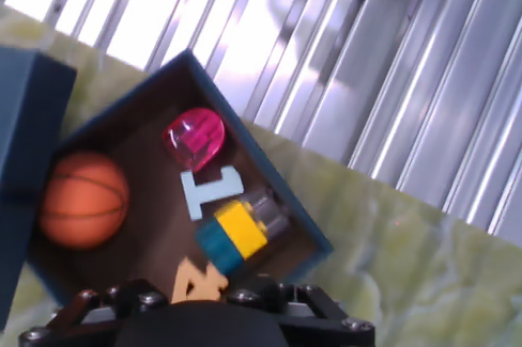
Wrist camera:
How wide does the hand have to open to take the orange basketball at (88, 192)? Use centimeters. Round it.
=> 5 centimeters.
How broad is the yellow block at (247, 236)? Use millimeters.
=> 20 millimeters.
